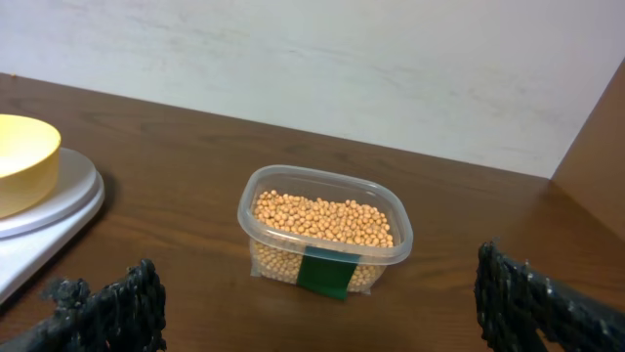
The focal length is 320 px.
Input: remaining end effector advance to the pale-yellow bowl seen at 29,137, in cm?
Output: ~21.5 cm
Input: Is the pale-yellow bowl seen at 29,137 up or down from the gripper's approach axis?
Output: down
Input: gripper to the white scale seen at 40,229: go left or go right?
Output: left
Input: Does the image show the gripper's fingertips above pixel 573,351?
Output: yes
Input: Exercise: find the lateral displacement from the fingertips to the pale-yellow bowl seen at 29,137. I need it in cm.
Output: 27.0 cm left
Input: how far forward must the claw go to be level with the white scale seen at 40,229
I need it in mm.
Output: ~151 mm
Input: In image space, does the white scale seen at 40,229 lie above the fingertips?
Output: yes
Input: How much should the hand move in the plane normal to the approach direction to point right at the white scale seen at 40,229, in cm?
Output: 23.1 cm left, then 8.3 cm down
